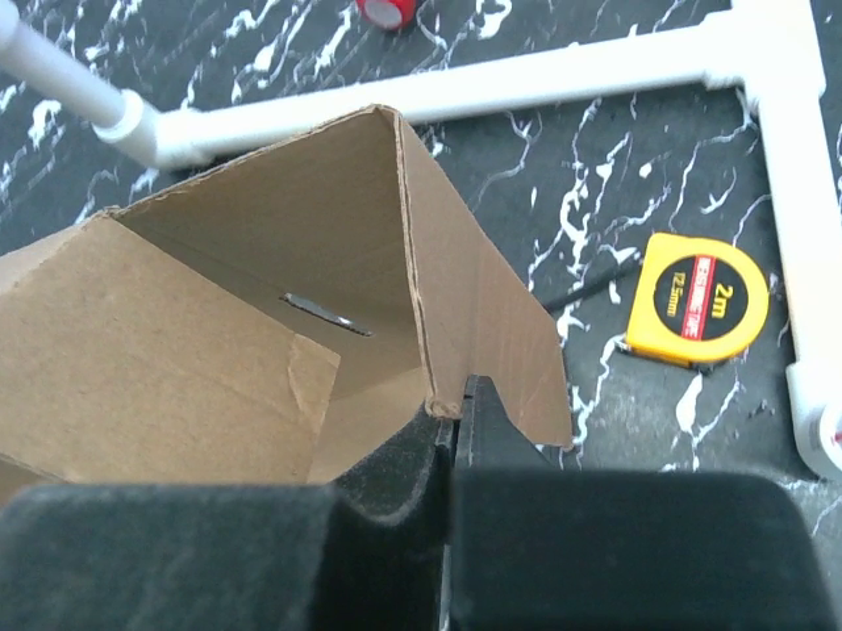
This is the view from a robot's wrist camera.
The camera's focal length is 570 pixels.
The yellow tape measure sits ten inches from the camera.
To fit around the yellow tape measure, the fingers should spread two inches.
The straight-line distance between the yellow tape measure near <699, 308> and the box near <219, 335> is eight inches.
